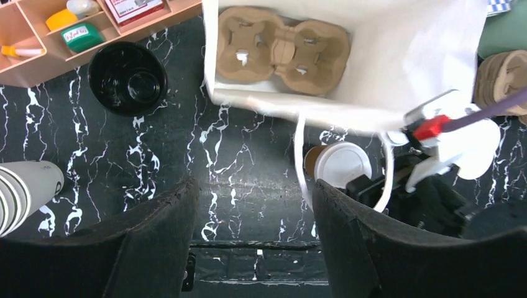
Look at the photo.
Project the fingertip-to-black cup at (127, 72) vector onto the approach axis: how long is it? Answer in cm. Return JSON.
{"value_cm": 25.5}
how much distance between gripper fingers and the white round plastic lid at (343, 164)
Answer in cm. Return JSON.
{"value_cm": 28.1}
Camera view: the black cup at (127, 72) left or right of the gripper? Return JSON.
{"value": "left"}
